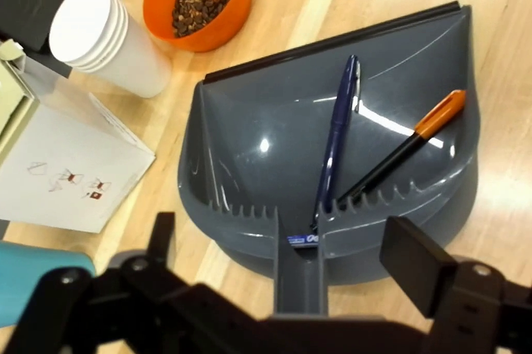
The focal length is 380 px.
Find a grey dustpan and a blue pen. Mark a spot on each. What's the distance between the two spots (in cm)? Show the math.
Grey dustpan: pixel (252, 134), depth ≈ 35.8 cm
Blue pen: pixel (337, 134), depth ≈ 31.0 cm
Offset across the image ≈ 6.5 cm
Depth offset = 35.8 − 31.0 = 4.8 cm
Total distance = √(offset across the image² + depth offset²) = √(6.5² + 4.8²) = 8.1 cm
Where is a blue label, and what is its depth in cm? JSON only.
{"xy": [304, 240], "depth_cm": 29.5}
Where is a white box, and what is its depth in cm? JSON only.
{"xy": [55, 166], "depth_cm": 33.4}
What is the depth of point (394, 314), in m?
0.270
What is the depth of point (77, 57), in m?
0.348
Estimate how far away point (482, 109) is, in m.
0.273
